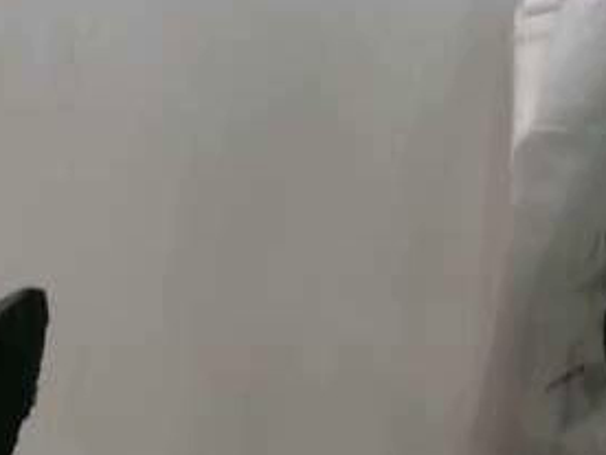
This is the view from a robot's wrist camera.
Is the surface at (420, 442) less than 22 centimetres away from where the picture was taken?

no

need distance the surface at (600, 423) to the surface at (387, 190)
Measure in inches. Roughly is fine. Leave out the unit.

7

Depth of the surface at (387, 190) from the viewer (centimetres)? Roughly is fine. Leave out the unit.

45

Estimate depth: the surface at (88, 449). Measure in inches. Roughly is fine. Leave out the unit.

19

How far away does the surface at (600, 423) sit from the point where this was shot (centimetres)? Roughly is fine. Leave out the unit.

46

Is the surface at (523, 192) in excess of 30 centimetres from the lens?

yes

